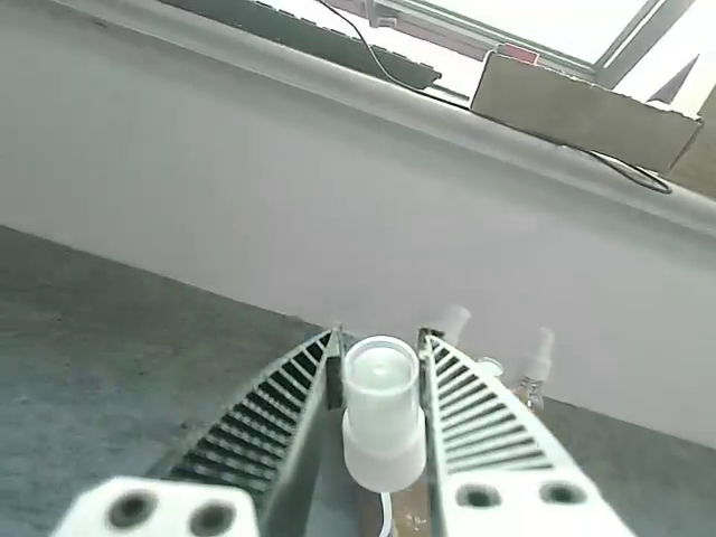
- Looking at this photo, what's the depth of the surface at (300, 151)?
A) 754 mm
B) 1179 mm
C) 482 mm
D) 1842 mm
- C
- Not the pixel distance, the real one: how far is the surface at (34, 269) from the surface at (418, 266)?
A) 379 mm
B) 747 mm
C) 1472 mm
D) 193 mm
- A
- the depth at the surface at (415, 149)?
A) 1626 mm
B) 3023 mm
C) 470 mm
D) 874 mm
- C
- How far is it from the surface at (555, 223) over to the surface at (415, 149)?
A) 66 mm
B) 101 mm
C) 155 mm
D) 236 mm
- C
